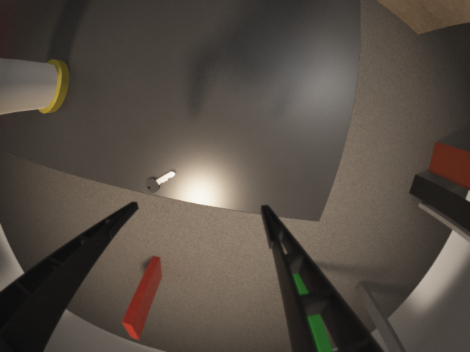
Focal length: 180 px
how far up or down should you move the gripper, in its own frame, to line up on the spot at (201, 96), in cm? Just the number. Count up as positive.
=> 8.1
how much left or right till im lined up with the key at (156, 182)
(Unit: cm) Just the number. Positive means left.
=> 7.6
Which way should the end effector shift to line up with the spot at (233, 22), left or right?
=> right
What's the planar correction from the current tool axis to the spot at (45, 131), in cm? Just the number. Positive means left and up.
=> 31.2, 6.9
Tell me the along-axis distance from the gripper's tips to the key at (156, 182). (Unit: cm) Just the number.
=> 10.7
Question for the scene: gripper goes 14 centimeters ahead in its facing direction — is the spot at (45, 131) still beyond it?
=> Nope
